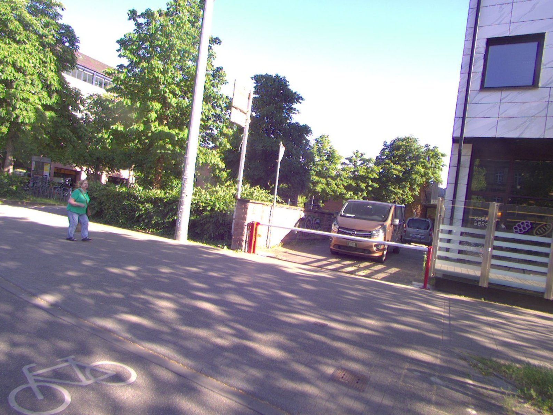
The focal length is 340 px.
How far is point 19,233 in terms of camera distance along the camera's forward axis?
920 centimetres

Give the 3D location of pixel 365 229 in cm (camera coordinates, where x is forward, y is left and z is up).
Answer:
(1076, -279, -67)

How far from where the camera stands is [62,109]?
67.8 feet

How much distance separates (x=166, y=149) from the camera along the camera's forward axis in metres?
12.9

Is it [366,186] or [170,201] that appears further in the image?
[366,186]

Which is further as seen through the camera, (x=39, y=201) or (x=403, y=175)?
(x=403, y=175)

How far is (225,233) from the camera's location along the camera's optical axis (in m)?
11.6

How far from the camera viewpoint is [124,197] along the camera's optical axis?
13.4 meters

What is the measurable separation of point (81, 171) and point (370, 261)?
5245 cm

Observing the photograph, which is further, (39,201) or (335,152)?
(335,152)

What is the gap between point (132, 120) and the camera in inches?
565

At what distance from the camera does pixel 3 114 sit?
17622 millimetres

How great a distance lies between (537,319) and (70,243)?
34.7ft

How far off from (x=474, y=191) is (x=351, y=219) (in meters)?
4.57

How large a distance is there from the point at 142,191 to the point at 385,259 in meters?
9.39

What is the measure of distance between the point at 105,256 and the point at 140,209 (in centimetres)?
586

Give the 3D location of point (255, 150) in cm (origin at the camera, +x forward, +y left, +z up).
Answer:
(2383, 146, 377)

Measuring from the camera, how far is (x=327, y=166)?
33264 millimetres

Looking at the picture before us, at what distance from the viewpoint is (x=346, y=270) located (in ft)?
31.1

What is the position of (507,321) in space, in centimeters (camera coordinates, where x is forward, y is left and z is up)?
(601, -409, -194)

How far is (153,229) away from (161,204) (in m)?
0.97

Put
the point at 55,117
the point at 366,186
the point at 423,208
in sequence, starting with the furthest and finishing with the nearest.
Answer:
the point at 423,208 → the point at 366,186 → the point at 55,117

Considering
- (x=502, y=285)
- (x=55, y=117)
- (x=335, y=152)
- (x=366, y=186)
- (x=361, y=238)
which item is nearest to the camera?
(x=502, y=285)
